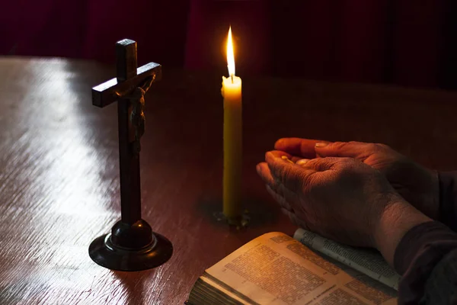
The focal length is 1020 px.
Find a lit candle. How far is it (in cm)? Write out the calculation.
Position in the image: (231, 139)
Edge pixels: (230, 27), (233, 219)
Span in the image = sqrt((233 - 230)^2 + (219 - 27)^2) = 192 px
Actual span ≈ 22.6 cm
Depth = focal length * actual span / span in the image = 1020 * 22.6 / 192 = 120.1 cm
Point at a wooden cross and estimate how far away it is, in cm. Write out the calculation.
Position in the image: (124, 120)
Edge pixels: (126, 39), (129, 223)
Span in the image = sqrt((129 - 126)^2 + (223 - 39)^2) = 184 px
Actual span ≈ 19.4 cm
Depth = focal length * actual span / span in the image = 1020 * 19.4 / 184 = 107.5 cm
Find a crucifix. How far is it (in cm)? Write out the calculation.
Position in the image: (130, 126)
Edge pixels: (128, 39), (130, 270)
Span in the image = sqrt((130 - 128)^2 + (270 - 39)^2) = 231 px
Actual span ≈ 25.0 cm
Depth = focal length * actual span / span in the image = 1020 * 25.0 / 231 = 110.4 cm
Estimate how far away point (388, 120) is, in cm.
152.5
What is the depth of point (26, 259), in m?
1.103
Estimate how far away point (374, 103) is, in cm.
159.2
